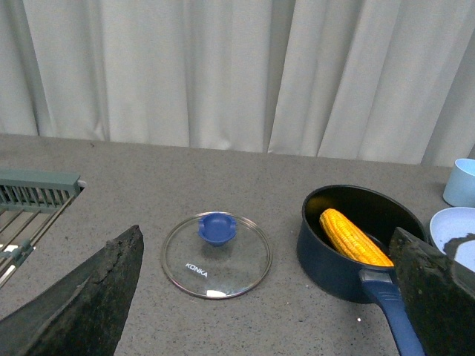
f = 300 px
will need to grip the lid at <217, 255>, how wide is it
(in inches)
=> Best guess: 6.6 inches.
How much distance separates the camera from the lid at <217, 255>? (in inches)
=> 17.9 inches or so.
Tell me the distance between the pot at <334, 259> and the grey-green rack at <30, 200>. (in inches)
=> Looks like 24.5 inches.
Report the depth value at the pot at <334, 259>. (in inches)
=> It's 14.7 inches away.
